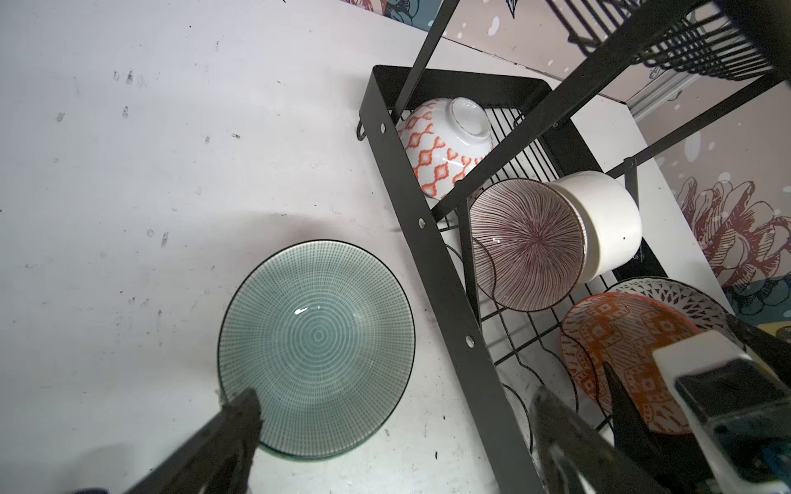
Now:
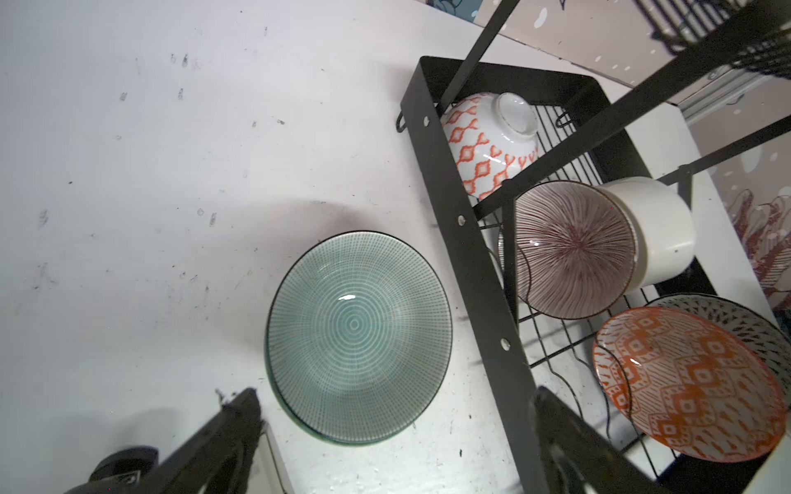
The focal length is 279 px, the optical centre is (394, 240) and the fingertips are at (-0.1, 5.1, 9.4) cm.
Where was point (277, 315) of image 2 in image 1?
[232, 334]
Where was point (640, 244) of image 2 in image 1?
[589, 234]
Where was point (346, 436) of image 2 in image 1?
[308, 451]
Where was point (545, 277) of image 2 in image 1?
[509, 272]
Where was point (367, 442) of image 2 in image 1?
[332, 454]
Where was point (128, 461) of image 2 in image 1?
out of view
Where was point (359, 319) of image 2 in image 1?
[324, 330]
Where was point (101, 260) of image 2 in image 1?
[39, 292]
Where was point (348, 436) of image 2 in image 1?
[310, 451]
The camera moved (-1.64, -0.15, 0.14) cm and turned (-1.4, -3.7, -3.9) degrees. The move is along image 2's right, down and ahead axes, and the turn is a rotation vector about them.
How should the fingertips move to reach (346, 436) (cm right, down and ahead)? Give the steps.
Same point in image 1: (308, 451)
Lens distortion: small
Corrected for the turn = (308, 451) rotated by (1.4, 3.7, 3.9) degrees = (315, 431)
Shift in x = 315 − 346 = -31 px
Pixels from centre = 315 − 394 = -79 px
Depth = (focal length × move right − pixels from centre × move ahead) ÷ shift = (279 × (-1.64) − (-79) × 0.14) ÷ (-31) = (-457.56 − (-11.06)) ÷ (-31) = -446.5 ÷ (-31) = 14.4 cm
Right of the camera ≈ -2.5 cm
Down from the camera ≈ 9.5 cm
From the fingertips = (right, down, depth) − fingertips = (-2.5, 9.5, 14.4) − (-0.1, 5.1, 9.4) = (-2.4, 4.4, 5.0) cm
If I closed now, would that point be between the fingertips? no
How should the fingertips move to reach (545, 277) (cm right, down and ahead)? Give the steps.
Same point in image 1: (509, 272)
Lens distortion: small
Corrected for the turn = (509, 272) rotated by (1.4, 3.7, 3.9) degrees = (528, 275)
Shift in x = 528 − 545 = -17 px
Pixels from centre = 528 − 394 = 134 px
Depth = (focal length × move right − pixels from centre × move ahead) ÷ shift = (279 × (-1.64) − 134 × 0.14) ÷ (-17) = (-457.56 − 18.76) ÷ (-17) = -476.32 ÷ (-17) = 28.0 cm
Right of the camera ≈ 15.2 cm
Down from the camera ≈ 3.4 cm
From the fingertips = (right, down, depth) − fingertips = (15.2, 3.4, 28.0) − (-0.1, 5.1, 9.4) = (15.3, -1.7, 18.6) cm
If I closed now, would that point be between the fingertips? no
